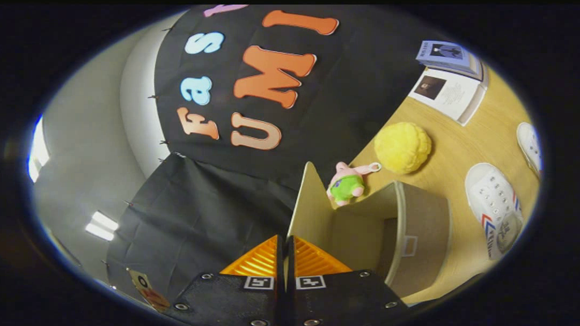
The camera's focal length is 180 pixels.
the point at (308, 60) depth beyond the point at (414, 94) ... 0.178 metres
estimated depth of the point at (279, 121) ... 0.885 metres
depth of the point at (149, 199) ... 0.852 metres
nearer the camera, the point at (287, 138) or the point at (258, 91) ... The point at (258, 91)
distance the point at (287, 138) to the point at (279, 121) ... 0.115 metres
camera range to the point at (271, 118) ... 0.879 metres
